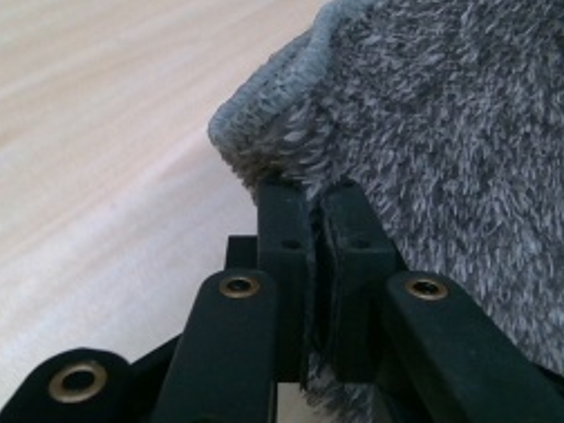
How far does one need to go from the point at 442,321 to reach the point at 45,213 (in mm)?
157

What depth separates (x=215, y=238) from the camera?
18.0 cm

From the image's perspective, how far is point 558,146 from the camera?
138 millimetres

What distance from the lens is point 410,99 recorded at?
0.115m

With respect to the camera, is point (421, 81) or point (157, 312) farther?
point (157, 312)

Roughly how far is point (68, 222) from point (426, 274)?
143 mm

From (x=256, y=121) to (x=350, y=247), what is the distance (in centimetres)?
3.3

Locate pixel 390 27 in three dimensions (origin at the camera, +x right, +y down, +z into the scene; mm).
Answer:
(25, -42, 110)

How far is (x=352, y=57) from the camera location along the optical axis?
0.106 metres

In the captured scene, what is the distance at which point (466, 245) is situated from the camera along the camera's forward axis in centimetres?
12.9

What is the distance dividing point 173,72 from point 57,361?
17.3 centimetres

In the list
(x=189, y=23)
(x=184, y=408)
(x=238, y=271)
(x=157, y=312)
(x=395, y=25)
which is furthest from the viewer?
(x=189, y=23)

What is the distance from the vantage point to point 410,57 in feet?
0.371

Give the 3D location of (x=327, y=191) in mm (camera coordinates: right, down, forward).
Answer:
(10, -4, 105)

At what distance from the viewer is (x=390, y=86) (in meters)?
0.112

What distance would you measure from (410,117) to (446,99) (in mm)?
12

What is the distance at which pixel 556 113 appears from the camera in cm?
13.4

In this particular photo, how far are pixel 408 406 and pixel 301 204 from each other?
0.133 feet

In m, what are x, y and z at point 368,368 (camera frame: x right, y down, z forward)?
(0.015, 0.027, 0.085)

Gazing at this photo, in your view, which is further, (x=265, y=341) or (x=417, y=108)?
(x=417, y=108)

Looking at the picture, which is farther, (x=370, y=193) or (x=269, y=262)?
(x=370, y=193)

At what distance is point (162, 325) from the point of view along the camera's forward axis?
16.4 centimetres

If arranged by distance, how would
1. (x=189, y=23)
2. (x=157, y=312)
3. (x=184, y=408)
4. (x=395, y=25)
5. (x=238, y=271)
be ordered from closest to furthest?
(x=184, y=408), (x=238, y=271), (x=395, y=25), (x=157, y=312), (x=189, y=23)
